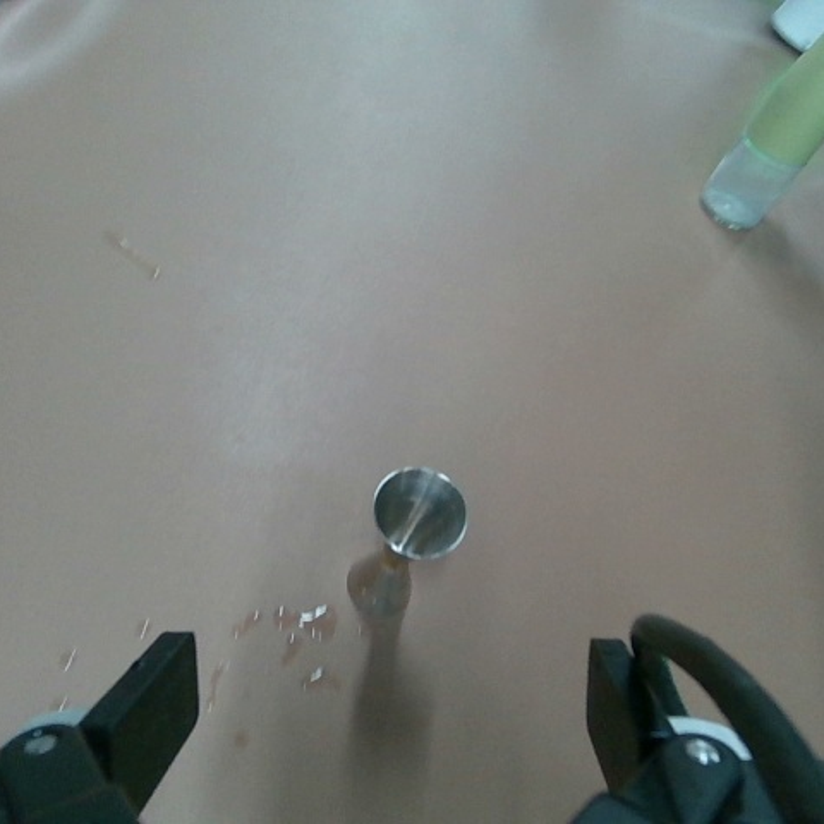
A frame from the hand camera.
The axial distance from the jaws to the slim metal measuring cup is 17.8 centimeters.
